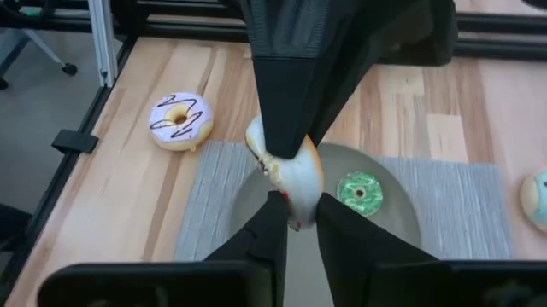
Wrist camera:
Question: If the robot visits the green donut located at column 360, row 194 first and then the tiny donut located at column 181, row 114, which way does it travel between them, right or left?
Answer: Left.

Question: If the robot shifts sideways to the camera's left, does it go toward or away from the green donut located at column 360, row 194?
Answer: Away from.

